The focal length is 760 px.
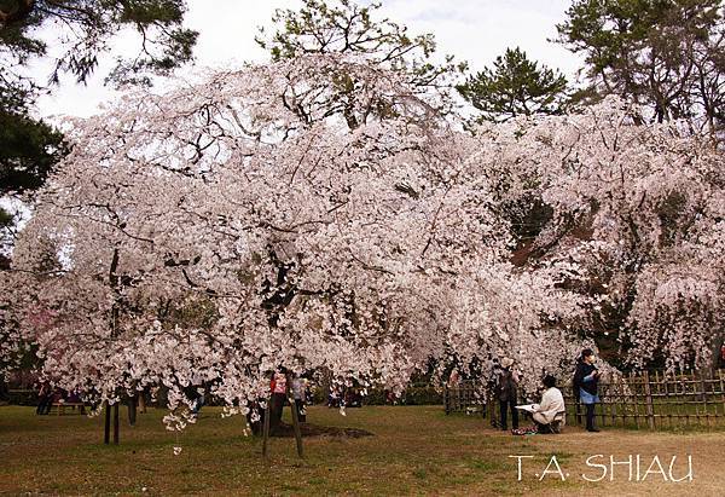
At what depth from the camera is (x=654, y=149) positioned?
1625cm

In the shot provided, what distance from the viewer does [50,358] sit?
11016 millimetres

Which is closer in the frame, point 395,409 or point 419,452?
point 419,452

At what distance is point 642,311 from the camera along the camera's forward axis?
14.9m

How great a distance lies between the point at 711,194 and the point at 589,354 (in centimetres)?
455

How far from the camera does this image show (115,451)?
11.9m

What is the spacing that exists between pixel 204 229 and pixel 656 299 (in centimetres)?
885

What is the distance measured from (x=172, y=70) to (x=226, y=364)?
5.67m

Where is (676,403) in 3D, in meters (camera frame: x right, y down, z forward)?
(5.40, 2.66, 13.09)

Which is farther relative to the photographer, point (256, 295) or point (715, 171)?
point (715, 171)

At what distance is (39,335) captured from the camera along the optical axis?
40.9 feet

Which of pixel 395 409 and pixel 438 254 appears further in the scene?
pixel 395 409

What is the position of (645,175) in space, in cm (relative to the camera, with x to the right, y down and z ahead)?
(577, -148, 1548)

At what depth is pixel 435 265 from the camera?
1007 cm

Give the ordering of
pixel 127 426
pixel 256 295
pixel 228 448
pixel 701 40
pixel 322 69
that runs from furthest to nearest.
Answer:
pixel 701 40 > pixel 127 426 > pixel 322 69 > pixel 228 448 > pixel 256 295

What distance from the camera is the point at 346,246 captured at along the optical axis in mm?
9680

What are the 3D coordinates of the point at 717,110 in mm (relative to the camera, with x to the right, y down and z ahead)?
(10979, -4265, 23547)

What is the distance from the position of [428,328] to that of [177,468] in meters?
4.34

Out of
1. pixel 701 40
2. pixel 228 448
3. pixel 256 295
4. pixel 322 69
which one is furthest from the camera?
pixel 701 40

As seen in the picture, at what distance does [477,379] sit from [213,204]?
10320 millimetres

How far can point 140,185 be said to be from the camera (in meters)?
11.7

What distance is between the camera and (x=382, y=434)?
48.1 ft

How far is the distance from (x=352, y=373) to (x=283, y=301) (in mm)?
1667
